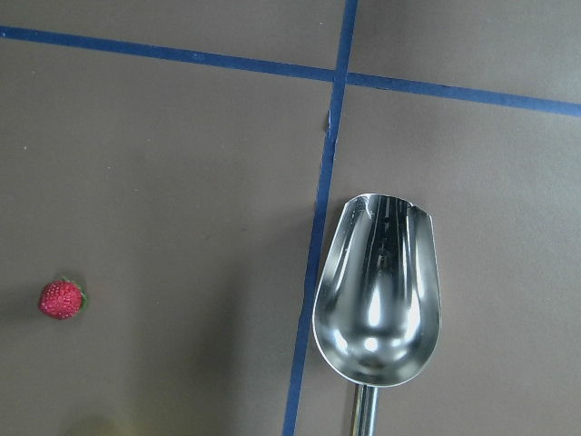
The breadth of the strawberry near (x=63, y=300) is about 0.03 m.
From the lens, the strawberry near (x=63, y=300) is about 0.34 m away.
